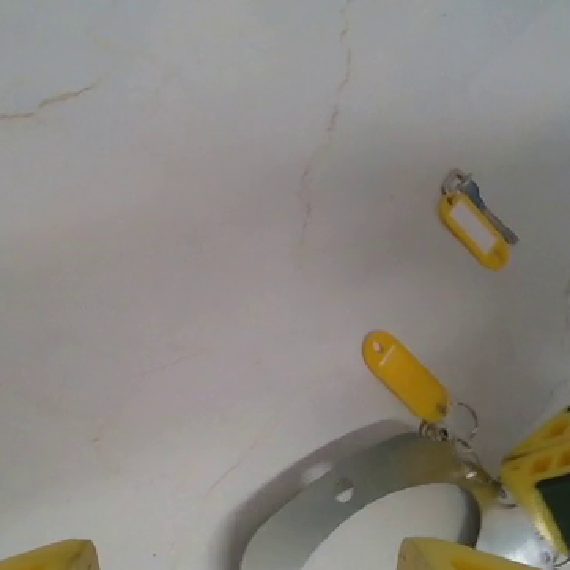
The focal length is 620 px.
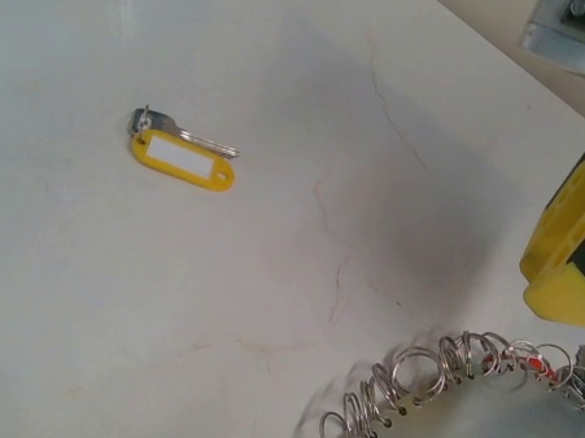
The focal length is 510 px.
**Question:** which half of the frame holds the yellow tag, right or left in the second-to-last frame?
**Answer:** Right.

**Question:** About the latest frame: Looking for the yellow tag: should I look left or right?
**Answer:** Left.

